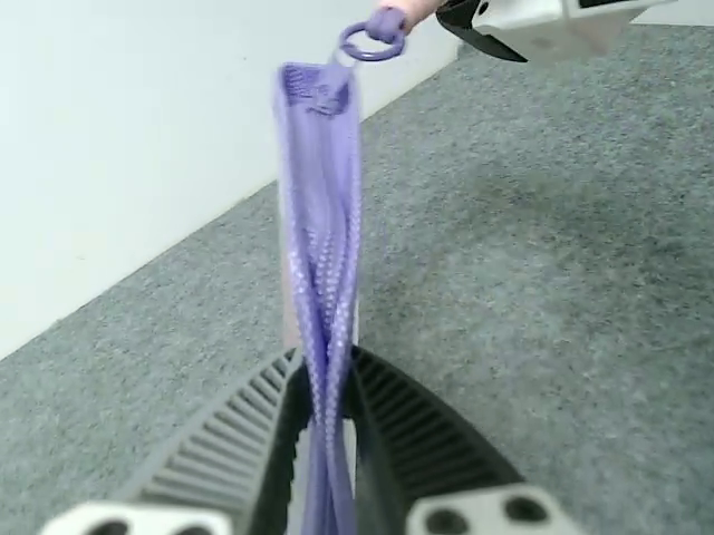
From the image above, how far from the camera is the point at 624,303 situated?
0.318 metres

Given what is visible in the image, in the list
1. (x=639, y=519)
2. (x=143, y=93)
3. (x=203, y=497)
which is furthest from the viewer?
(x=143, y=93)

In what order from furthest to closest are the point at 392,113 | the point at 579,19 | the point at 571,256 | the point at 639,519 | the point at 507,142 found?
1. the point at 392,113
2. the point at 507,142
3. the point at 571,256
4. the point at 639,519
5. the point at 579,19

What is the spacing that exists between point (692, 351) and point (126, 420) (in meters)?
0.364

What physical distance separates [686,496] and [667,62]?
0.467 metres

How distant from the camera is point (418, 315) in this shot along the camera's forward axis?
35.7 cm

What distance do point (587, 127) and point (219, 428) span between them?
0.481 metres

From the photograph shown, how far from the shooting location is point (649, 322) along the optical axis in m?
0.303

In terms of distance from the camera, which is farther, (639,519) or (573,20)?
(639,519)

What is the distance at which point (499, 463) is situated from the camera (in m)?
0.086

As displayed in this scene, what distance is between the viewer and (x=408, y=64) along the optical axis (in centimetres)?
65.3

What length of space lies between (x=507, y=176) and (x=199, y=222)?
0.316m

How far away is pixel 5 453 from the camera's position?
0.367m

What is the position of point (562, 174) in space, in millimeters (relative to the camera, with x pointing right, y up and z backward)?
(179, 81, -434)

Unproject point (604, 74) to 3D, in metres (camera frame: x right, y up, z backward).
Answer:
(0.268, 0.209, -0.545)

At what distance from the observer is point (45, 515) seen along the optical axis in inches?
12.49

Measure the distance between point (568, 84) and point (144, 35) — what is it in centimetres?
43.1

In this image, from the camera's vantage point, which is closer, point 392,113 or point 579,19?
point 579,19

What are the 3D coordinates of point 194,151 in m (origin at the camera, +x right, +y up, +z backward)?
(-0.162, 0.118, -0.510)

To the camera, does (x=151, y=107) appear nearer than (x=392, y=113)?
Yes

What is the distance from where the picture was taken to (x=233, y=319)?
16.16 inches

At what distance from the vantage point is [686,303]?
30.5 cm

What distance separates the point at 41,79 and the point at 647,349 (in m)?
0.481
